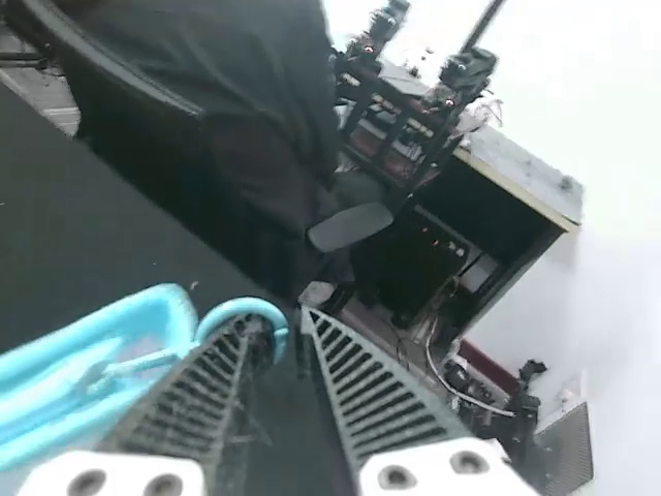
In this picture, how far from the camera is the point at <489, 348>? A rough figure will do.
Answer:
1.5 m
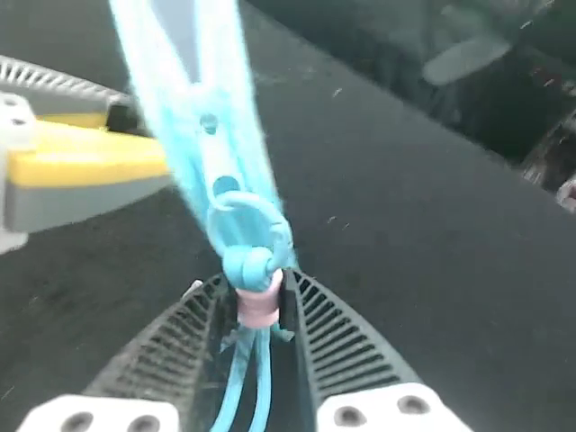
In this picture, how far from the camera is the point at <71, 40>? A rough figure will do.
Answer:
0.4 m
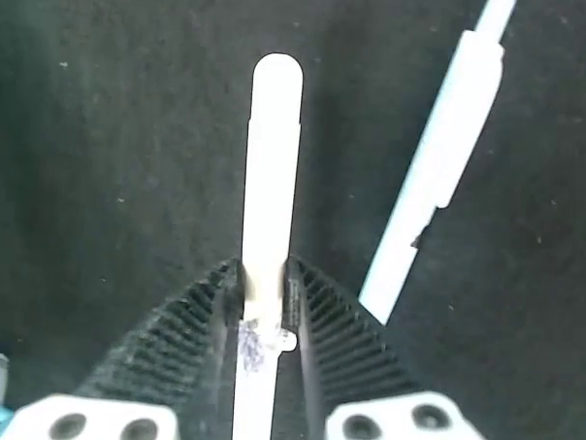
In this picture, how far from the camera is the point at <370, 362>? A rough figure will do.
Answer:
0.1 m
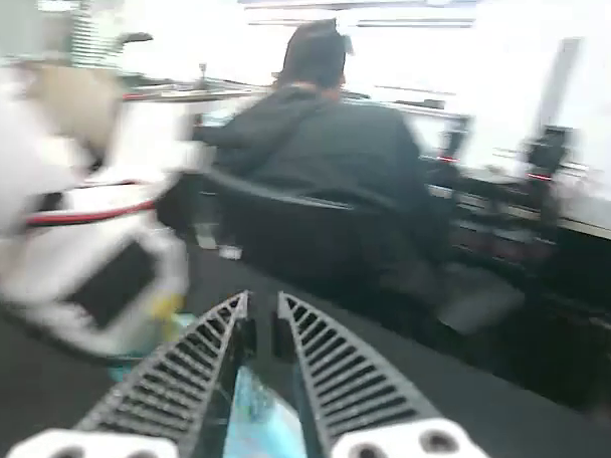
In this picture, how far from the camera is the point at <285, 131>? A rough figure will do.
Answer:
0.7 m
